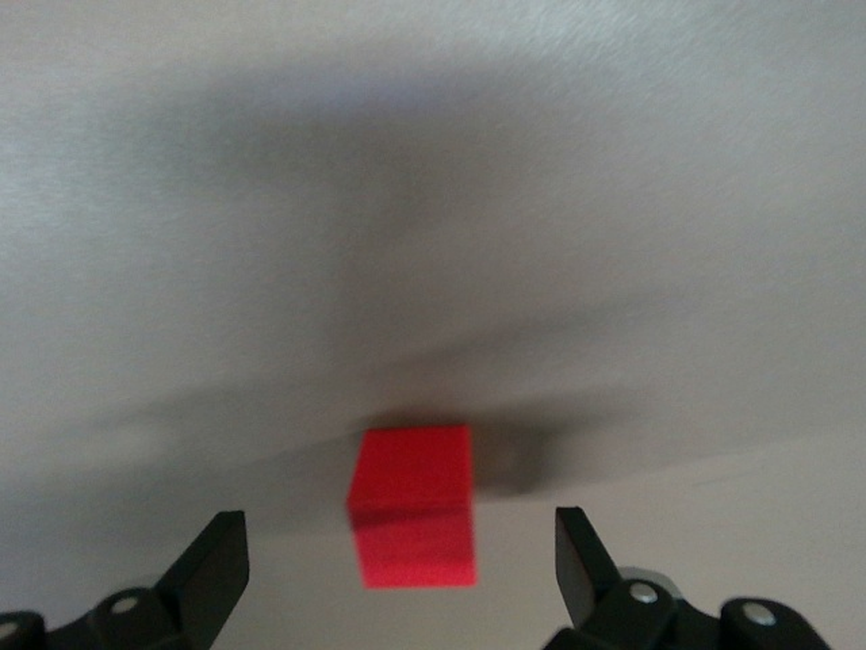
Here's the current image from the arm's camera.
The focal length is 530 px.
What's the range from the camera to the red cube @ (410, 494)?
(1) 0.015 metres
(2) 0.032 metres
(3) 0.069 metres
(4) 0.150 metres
(4) 0.150 metres
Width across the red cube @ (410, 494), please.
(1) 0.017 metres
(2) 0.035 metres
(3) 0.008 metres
(2) 0.035 metres
